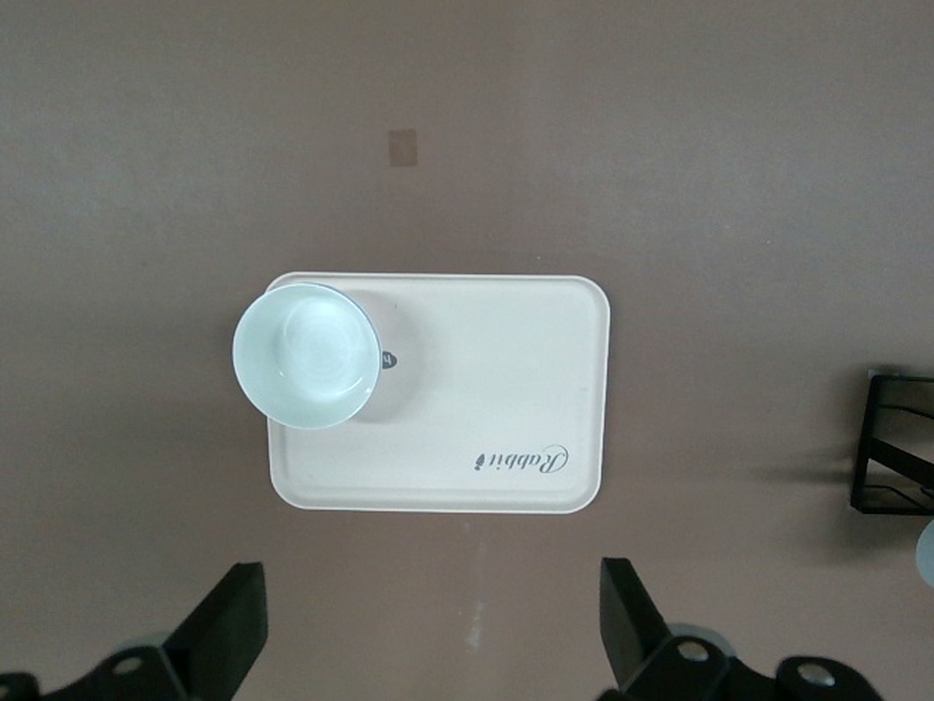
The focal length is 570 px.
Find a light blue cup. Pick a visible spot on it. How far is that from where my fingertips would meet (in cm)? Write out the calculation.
Where the fingertips would meet: at (436, 570), depth: about 16.4 cm
Light blue cup: at (307, 343), depth: about 49.8 cm
Forward = object depth - fingertip depth = 49.8 - 16.4 = 33.4 cm
Right of the fingertips: about -13.5 cm
Down from the fingertips: about -7.4 cm
Straight-line distance = sqrt(forward^2 + right^2 + down^2) = sqrt(33.4^2 + (-13.5)^2 + (-7.4)^2) = 36.8 cm
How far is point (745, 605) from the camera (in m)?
0.56
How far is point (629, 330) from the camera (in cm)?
50.7
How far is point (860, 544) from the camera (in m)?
0.54
